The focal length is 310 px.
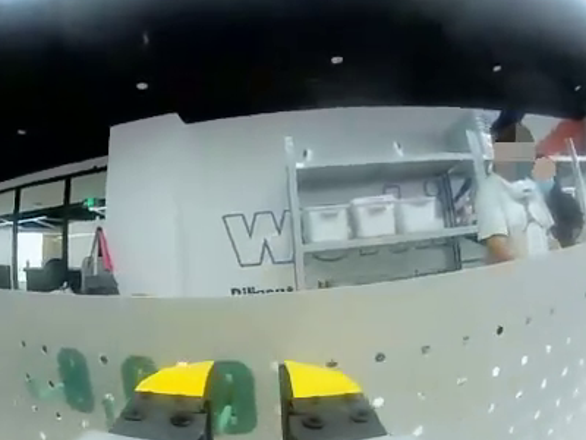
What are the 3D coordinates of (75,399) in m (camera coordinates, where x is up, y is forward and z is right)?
(-0.117, 0.136, -0.133)

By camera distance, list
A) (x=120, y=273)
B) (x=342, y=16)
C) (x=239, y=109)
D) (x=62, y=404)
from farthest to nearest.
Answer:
(x=239, y=109) → (x=120, y=273) → (x=342, y=16) → (x=62, y=404)

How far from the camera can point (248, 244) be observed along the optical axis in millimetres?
2612

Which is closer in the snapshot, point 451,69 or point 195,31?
point 195,31

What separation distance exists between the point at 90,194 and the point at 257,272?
240.5cm

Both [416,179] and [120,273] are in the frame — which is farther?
[416,179]

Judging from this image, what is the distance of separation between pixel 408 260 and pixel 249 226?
4.645 feet

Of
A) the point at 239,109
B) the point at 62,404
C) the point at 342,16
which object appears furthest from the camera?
the point at 239,109

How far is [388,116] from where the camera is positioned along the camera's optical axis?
2.857 m

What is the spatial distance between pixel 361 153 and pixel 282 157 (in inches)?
28.86

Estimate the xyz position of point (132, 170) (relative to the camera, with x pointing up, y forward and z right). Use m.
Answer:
(0.466, 2.594, -1.487)

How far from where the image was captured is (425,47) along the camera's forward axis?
7.274ft

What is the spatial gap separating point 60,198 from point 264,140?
111.56 inches

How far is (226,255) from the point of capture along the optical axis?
101.76 inches

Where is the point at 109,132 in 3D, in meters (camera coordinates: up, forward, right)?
(0.952, 2.802, -1.941)

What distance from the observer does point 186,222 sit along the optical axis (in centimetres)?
261.6

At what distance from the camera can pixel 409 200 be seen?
2124mm

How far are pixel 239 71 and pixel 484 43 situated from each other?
2275 mm

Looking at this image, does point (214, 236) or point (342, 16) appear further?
point (214, 236)

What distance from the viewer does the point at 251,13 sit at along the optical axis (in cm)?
180.2

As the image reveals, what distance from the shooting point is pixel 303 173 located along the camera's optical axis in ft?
7.333

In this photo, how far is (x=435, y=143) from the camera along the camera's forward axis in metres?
2.813

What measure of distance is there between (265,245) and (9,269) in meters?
2.470
